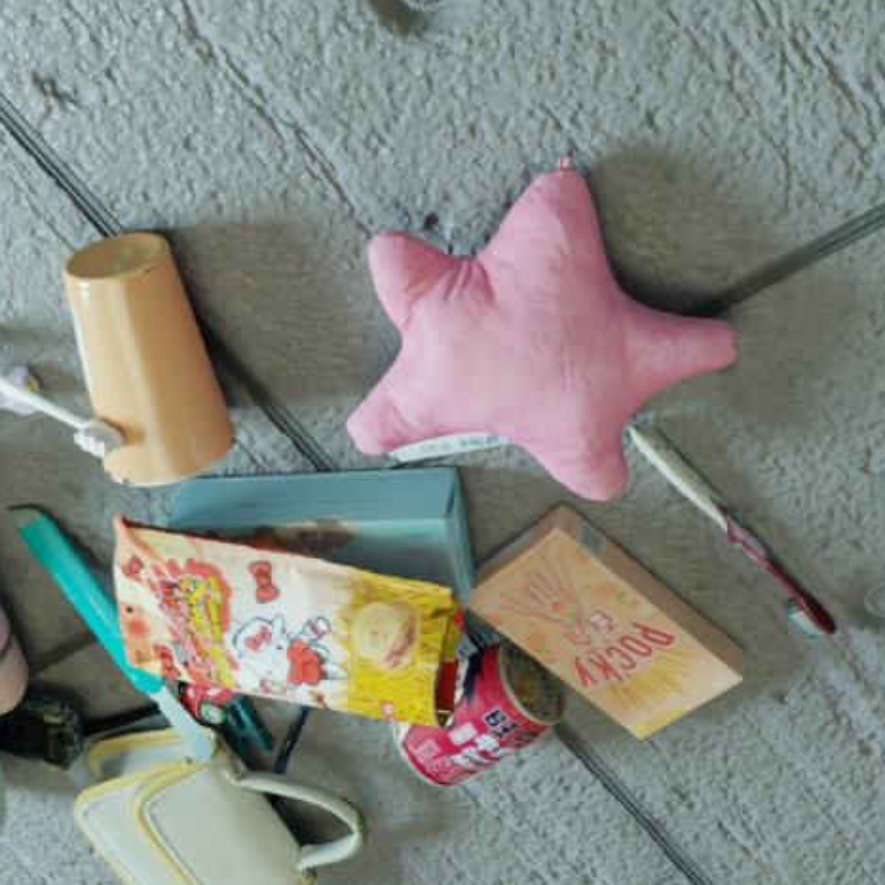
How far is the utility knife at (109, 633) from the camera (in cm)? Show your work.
Edge pixels: (21, 506), (208, 757)
Actual size across the line of sight ≈ 20.1 cm
Size in pixels = √((208 − 21)² + (757 − 506)²) = 313 px
Focal length ≈ 1740 px
Depth = focal length × actual size / size in pixels = 1740 × 20.1 / 313 = 111.7 cm
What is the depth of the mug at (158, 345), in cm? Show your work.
Edge pixels: (116, 236), (177, 482)
Actual size across the line of sight ≈ 14.0 cm
Size in pixels = √((177 − 116)² + (482 − 236)²) = 253 px
Depth = focal length × actual size / size in pixels = 1740 × 14.0 / 253 = 96.3 cm
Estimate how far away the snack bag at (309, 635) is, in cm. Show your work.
Edge pixels: (114, 590), (451, 657)
Actual size across the line of sight ≈ 20.1 cm
Size in pixels = √((451 − 114)² + (657 − 590)²) = 344 px
Depth = focal length × actual size / size in pixels = 1740 × 20.1 / 344 = 101.7 cm
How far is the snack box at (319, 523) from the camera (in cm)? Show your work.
Edge pixels: (176, 488), (474, 562)
Actual size across the line of sight ≈ 18.2 cm
Size in pixels = √((474 − 176)² + (562 − 488)²) = 307 px
Depth = focal length × actual size / size in pixels = 1740 × 18.2 / 307 = 103.2 cm
